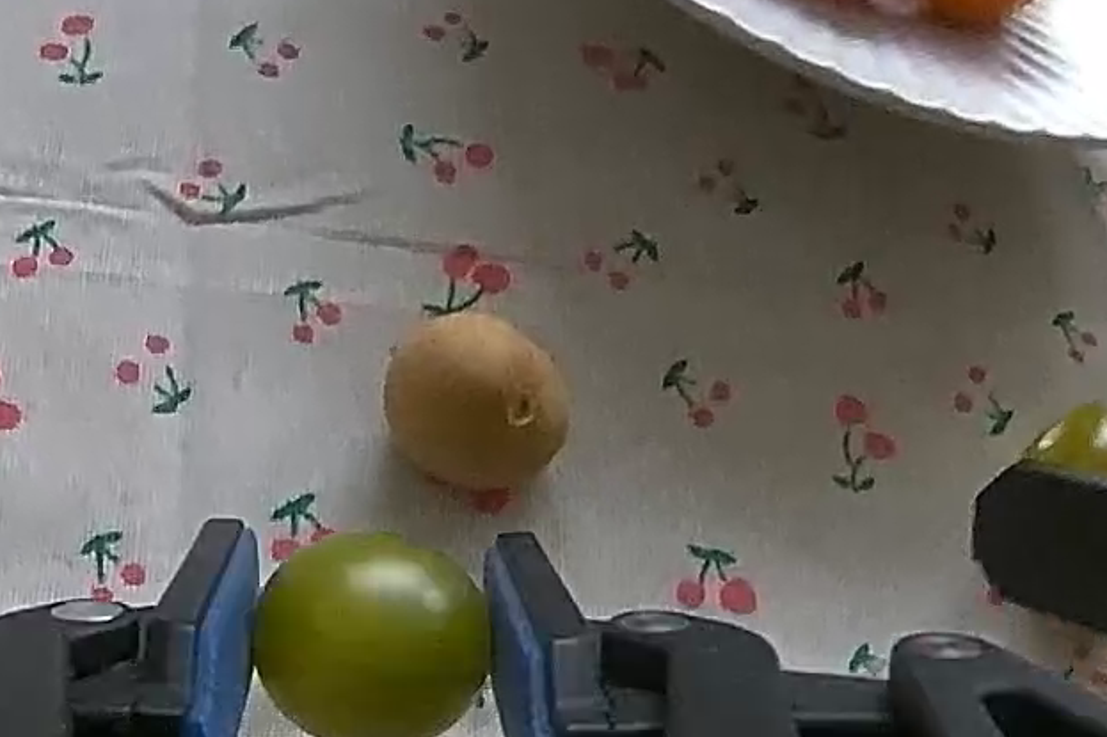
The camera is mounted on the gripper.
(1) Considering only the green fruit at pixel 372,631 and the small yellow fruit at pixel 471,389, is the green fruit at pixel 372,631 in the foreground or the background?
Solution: the foreground
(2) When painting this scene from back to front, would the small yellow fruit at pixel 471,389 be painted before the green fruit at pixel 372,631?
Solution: yes
